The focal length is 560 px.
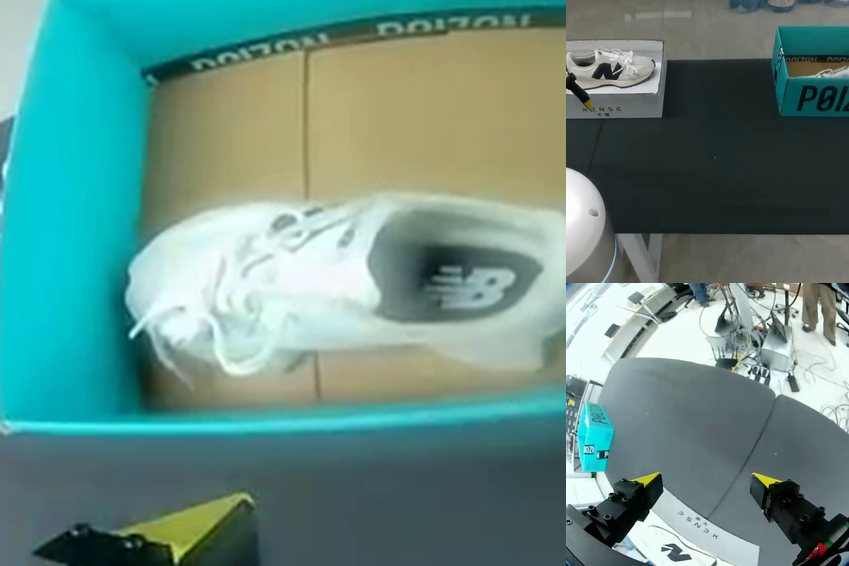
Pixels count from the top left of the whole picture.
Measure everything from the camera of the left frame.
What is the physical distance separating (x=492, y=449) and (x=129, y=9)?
1.294 feet

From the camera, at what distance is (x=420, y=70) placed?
392mm

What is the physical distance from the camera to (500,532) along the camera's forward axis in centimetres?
31.9

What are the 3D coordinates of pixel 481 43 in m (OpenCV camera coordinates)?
(0.139, -0.183, 0.380)

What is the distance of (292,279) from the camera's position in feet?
0.921

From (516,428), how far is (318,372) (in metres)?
0.135

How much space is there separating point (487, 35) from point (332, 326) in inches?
10.47

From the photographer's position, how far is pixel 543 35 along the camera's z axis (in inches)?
14.37

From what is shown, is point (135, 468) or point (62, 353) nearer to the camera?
point (62, 353)

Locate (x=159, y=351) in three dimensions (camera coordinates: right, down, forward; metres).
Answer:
(-0.094, 0.048, 0.411)

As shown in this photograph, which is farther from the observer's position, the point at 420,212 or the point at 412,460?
the point at 412,460

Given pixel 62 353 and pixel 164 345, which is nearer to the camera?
pixel 62 353

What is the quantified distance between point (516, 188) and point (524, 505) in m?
0.214

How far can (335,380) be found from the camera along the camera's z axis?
0.368 m

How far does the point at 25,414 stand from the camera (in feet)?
0.948

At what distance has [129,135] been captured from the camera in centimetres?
43.0

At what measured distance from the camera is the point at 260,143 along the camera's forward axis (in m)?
0.421

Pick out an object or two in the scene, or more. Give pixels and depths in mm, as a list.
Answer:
- shoe (364,294): 247 mm
- teal shoebox (62,228): 347 mm
